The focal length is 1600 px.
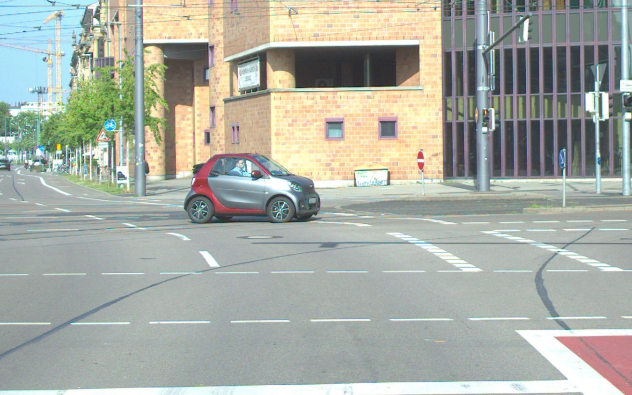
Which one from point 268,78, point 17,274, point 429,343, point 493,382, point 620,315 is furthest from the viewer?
point 268,78

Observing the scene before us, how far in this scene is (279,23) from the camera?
73518 mm

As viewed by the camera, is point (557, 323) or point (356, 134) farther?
point (356, 134)

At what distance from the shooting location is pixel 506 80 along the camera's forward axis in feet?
209

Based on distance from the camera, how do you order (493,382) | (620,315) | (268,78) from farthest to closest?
(268,78) → (620,315) → (493,382)

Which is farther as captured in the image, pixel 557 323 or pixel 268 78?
pixel 268 78

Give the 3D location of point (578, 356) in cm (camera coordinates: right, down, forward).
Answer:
(192, 116, 1173)

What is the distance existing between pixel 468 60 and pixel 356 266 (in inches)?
2060

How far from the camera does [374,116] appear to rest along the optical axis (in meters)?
72.2

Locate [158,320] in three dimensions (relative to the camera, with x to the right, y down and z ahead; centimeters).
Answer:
(-142, 109, 1445)

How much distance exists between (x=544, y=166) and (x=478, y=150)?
3.20 metres

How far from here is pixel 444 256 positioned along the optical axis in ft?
75.8

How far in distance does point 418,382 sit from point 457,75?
6256cm

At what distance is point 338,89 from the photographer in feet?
237

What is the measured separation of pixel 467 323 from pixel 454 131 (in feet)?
191

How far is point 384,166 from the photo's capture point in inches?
2793

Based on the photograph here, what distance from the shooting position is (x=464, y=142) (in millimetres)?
74622

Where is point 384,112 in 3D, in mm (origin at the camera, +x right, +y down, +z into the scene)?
(3068, -3809, 72185)

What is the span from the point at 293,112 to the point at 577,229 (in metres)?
43.5

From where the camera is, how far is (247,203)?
35.2m

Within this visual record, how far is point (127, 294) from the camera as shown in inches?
660

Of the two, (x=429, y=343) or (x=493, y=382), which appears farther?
(x=429, y=343)

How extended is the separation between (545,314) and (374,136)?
57.5 meters
